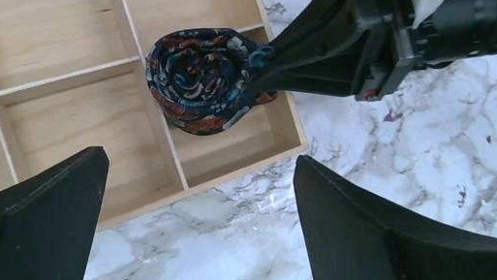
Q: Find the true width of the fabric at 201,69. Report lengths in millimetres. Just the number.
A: 73
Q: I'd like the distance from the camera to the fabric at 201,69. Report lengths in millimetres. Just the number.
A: 279
